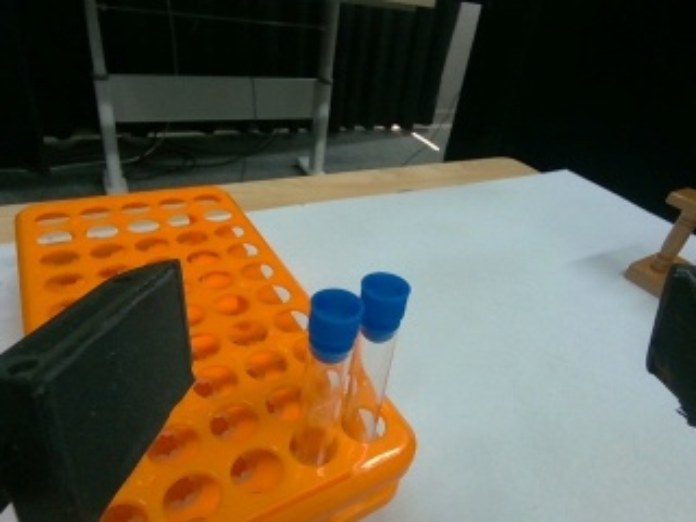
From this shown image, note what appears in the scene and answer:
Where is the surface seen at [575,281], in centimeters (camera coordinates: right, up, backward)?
(19.6, -1.8, -39.5)

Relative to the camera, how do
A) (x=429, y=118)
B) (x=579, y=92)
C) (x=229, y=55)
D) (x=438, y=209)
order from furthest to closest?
(x=429, y=118) > (x=229, y=55) > (x=579, y=92) > (x=438, y=209)

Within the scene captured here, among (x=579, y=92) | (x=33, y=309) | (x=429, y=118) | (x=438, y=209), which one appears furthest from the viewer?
(x=429, y=118)

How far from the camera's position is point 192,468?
0.166 metres

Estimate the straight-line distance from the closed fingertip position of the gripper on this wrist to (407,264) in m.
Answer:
0.271

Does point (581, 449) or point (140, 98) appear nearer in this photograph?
point (581, 449)

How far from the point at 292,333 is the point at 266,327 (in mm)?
13

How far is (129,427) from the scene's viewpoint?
0.231 ft

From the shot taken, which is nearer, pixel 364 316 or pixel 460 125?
pixel 364 316

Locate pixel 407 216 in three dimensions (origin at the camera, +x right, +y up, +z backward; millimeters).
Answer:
(58, 43, -453)

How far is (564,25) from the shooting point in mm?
1189

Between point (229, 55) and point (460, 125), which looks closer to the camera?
point (460, 125)

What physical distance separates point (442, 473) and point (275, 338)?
0.346 ft

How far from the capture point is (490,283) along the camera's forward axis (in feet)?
1.225

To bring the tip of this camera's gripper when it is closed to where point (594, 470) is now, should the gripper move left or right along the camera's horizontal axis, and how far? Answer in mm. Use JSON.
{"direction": "right", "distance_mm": 114}

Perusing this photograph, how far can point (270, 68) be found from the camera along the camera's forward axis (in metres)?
2.019

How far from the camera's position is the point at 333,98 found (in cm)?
228.5

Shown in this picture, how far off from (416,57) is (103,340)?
2.567 metres

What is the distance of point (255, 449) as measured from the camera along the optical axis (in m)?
0.176

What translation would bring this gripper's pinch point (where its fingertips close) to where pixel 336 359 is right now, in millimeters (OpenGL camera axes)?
(-20, -23, -34)

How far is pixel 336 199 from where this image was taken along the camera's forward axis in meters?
0.506

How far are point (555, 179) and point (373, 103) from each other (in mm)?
1942

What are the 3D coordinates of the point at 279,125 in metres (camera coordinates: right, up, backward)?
(-0.322, 0.646, -2.265)

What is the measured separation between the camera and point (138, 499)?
15.5 centimetres

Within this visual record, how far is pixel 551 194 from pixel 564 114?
32.86 inches

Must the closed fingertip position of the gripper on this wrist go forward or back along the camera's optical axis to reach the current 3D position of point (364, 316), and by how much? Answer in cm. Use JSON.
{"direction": "forward", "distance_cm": 4.1}

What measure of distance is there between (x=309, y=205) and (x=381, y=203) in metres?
0.073
